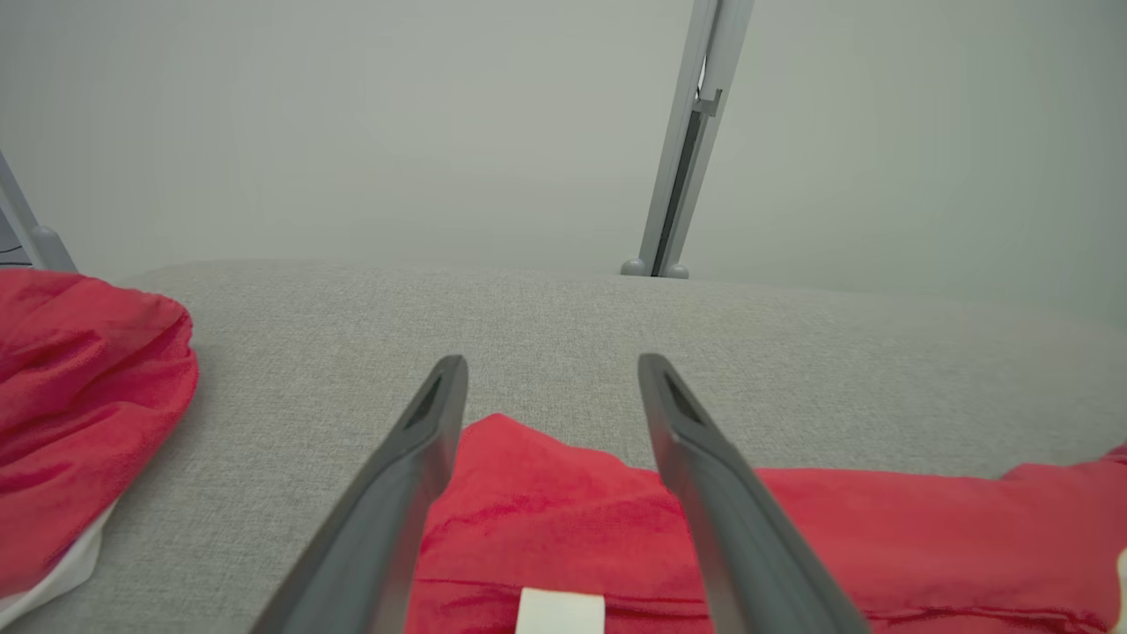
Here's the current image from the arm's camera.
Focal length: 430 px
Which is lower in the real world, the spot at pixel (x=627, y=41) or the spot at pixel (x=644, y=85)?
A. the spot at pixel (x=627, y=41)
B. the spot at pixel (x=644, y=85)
B
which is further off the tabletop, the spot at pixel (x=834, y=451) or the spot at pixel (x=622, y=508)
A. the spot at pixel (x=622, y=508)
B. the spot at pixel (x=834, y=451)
A
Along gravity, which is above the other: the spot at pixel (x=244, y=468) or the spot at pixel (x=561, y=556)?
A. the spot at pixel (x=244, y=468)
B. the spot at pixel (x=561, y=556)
B
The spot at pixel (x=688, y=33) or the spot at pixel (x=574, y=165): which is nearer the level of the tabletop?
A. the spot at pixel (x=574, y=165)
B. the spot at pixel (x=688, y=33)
A
